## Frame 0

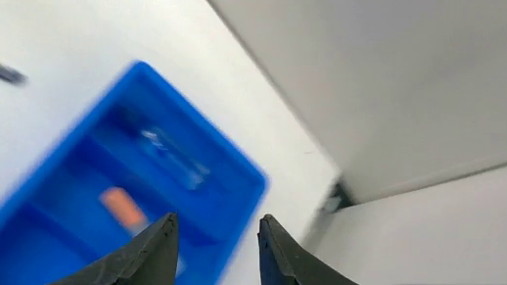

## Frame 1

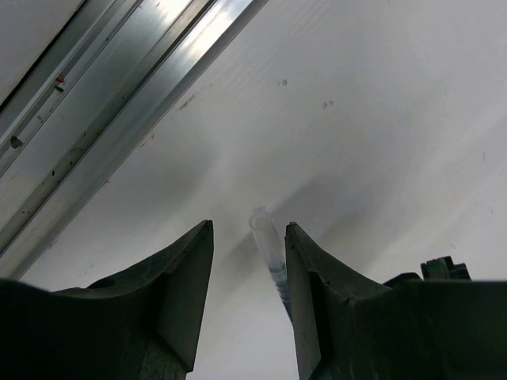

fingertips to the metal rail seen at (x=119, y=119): 108 mm
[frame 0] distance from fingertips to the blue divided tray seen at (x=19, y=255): 287 mm
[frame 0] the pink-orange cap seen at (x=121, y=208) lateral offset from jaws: 112 mm to the left
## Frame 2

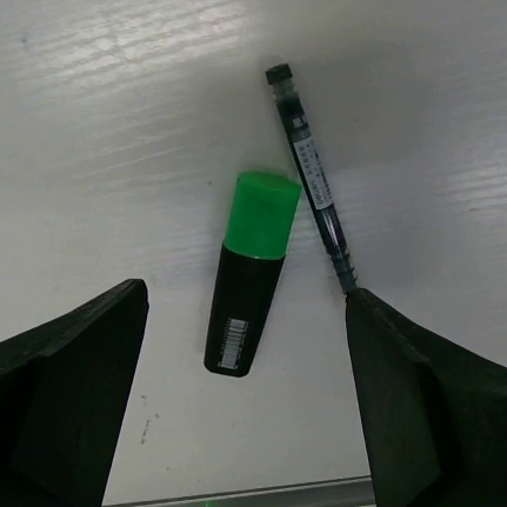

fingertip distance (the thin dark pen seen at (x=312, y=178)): 61 mm
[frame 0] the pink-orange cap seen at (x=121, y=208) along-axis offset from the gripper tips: 148 mm
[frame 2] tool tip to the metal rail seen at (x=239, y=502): 209 mm
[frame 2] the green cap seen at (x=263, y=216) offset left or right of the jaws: 6 mm to the right
